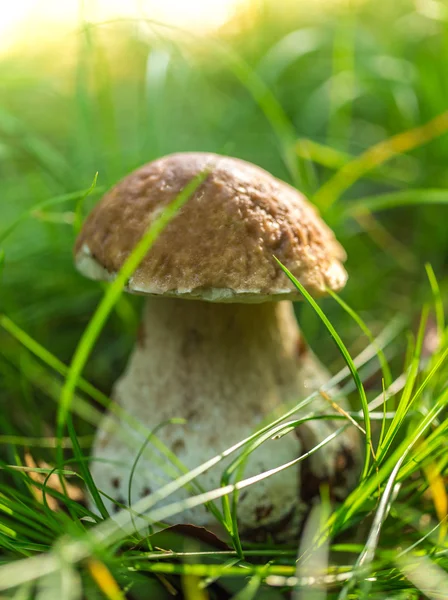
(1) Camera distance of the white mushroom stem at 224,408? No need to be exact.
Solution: The camera is 26 centimeters from the white mushroom stem at 224,408.
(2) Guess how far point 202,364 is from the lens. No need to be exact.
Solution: The depth is 27 centimeters.
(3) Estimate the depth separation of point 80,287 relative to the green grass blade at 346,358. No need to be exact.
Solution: Around 14 centimeters deeper.
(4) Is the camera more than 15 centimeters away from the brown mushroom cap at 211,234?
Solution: yes
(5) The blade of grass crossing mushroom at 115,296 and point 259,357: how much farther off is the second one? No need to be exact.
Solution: Roughly 8 centimeters.
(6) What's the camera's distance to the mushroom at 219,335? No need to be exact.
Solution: Approximately 27 centimeters.
